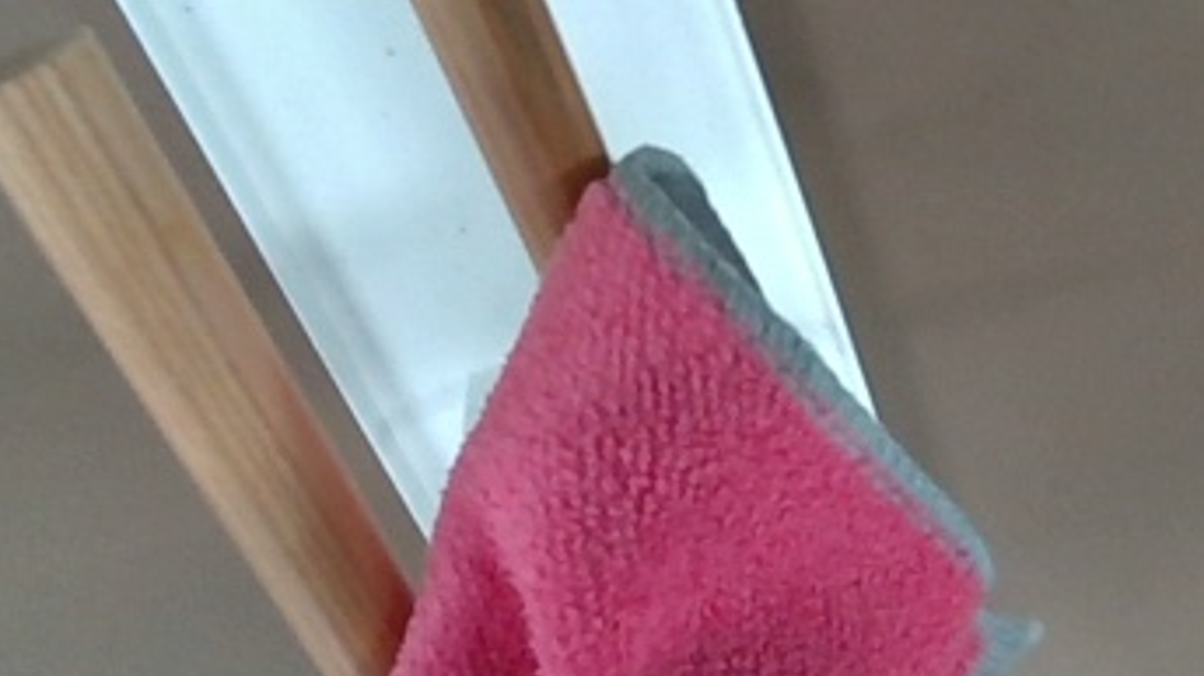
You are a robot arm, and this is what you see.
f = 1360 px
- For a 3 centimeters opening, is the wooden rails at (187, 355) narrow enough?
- yep
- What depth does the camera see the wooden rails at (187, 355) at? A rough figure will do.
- 14 centimeters
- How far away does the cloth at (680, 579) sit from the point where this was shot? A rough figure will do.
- 16 centimeters
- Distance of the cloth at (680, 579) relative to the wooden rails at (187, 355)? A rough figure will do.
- 6 centimeters
